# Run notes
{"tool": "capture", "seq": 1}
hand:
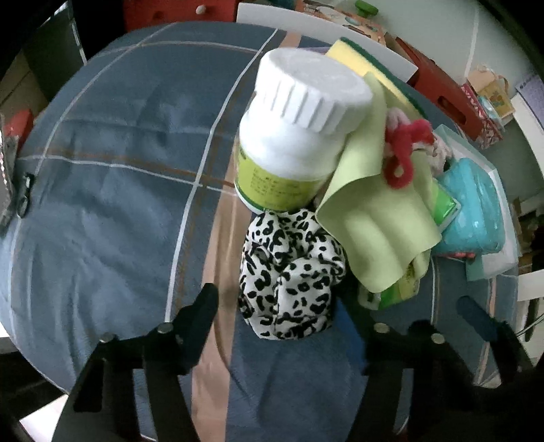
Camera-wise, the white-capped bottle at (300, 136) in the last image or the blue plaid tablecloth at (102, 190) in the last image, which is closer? The white-capped bottle.
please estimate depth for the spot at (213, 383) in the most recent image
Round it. 0.11 meters.
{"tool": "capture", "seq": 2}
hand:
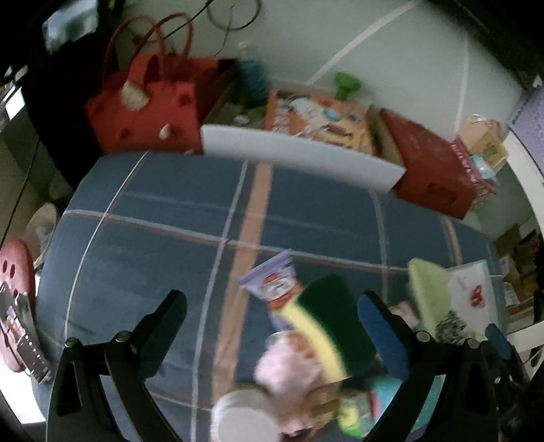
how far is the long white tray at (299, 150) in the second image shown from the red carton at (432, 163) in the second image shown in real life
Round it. 0.35 meters.
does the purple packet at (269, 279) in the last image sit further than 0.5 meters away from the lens No.
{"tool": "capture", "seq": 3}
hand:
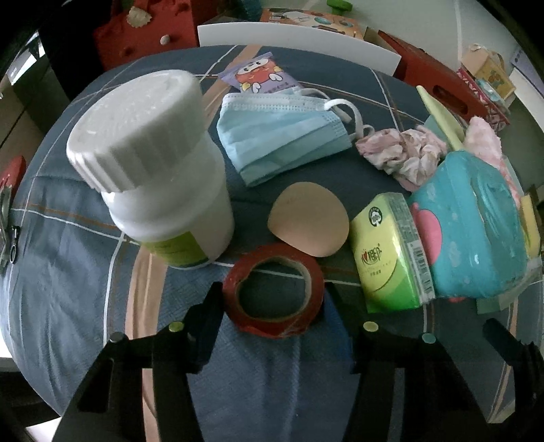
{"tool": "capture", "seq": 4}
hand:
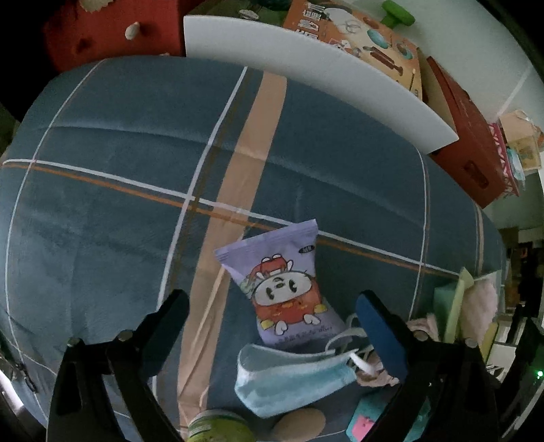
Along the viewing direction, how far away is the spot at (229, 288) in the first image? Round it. 0.13 meters.
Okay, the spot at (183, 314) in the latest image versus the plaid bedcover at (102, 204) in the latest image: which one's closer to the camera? The spot at (183, 314) in the latest image.
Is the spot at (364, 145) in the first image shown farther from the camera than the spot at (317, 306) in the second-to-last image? No.
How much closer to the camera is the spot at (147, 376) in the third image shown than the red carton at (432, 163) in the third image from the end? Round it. 0.28 meters.
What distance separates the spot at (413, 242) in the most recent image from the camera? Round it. 0.18 meters.
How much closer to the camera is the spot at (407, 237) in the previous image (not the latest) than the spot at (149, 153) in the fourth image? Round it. 0.04 meters.
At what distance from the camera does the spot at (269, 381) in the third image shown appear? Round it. 0.10 meters.
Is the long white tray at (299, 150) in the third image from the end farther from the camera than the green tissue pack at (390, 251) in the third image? Yes.
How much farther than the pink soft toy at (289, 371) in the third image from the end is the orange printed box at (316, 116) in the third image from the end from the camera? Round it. 0.24 meters.
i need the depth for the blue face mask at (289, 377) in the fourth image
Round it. 0.12 meters.
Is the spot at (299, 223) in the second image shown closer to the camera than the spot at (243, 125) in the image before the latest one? No.
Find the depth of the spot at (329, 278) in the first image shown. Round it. 0.10 meters.
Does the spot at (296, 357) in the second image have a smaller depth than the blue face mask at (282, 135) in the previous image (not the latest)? No.
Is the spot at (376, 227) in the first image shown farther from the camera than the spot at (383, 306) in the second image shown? Yes.
